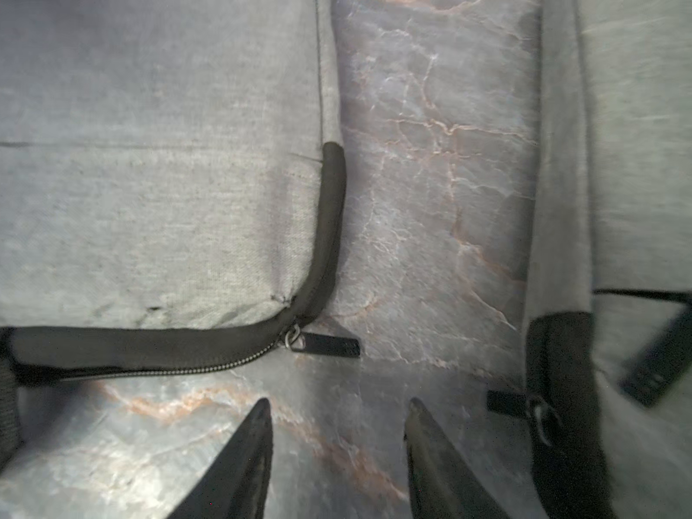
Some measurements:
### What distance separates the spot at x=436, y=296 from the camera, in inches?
The spot at x=436, y=296 sits about 5.4 inches away.

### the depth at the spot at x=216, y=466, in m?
0.065 metres.

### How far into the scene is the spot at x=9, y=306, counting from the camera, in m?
0.089 metres or so.

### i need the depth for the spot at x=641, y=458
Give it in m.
Around 0.081 metres.

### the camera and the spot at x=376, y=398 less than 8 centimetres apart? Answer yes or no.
No

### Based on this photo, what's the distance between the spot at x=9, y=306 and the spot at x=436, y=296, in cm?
approx 15.8 centimetres

